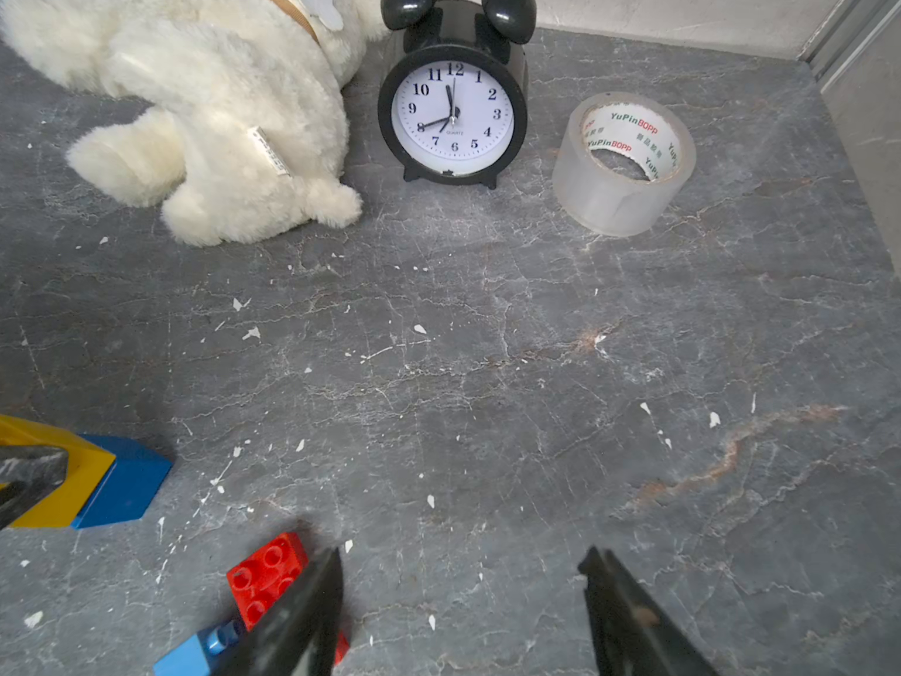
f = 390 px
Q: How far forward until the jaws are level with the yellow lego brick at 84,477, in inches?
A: That'd be 2.6 inches.
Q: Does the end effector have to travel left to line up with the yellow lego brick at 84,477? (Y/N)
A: Y
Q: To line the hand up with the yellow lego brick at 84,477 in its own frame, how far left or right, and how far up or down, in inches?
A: It's 6.8 inches left and 1.6 inches down.
